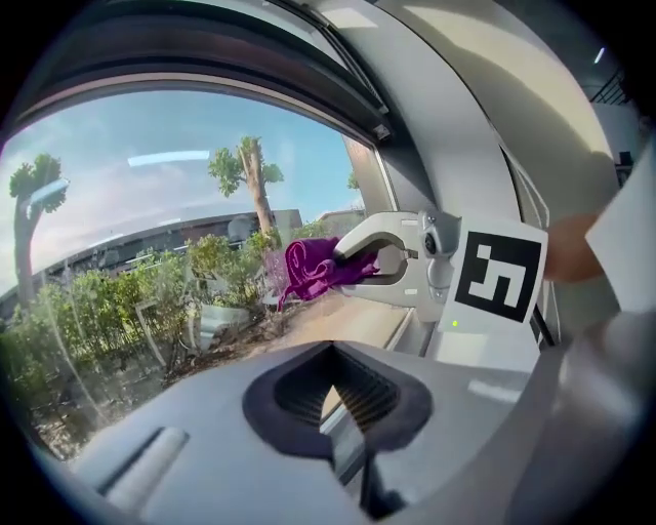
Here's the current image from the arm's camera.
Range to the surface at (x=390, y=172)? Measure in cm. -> 43.6 cm.
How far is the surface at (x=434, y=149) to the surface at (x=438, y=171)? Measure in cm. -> 7.3 cm.
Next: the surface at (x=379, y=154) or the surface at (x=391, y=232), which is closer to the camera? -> The surface at (x=391, y=232).
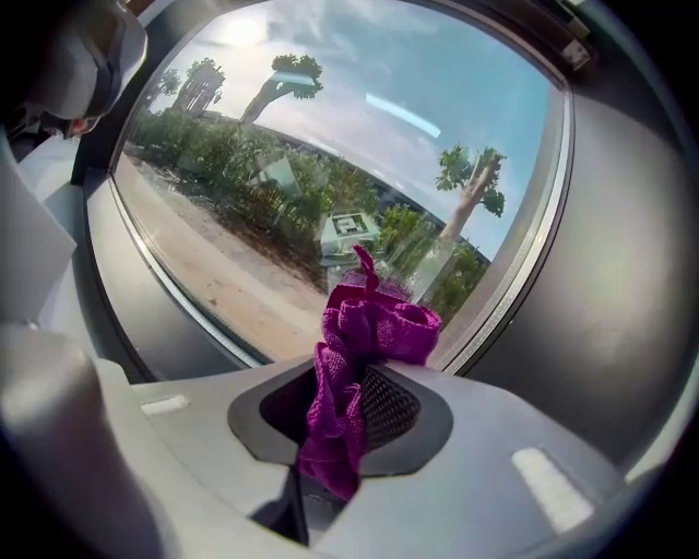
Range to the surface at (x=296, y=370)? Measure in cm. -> 7.4 cm.
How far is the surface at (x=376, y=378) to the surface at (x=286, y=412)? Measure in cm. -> 4.8 cm.
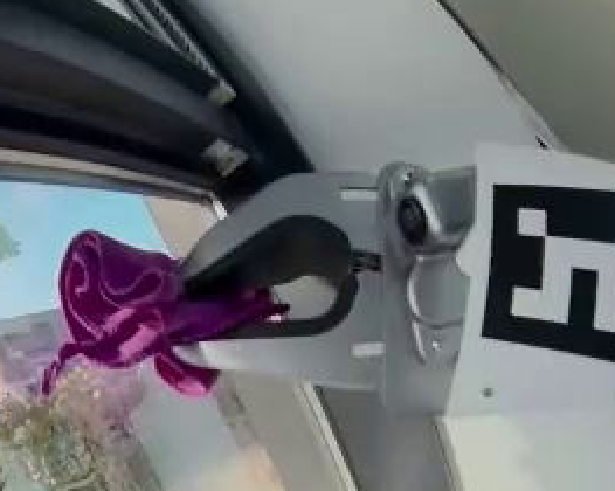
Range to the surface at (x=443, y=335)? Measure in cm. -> 14.5 cm.
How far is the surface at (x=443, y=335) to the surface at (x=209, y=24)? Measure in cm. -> 52.7 cm.
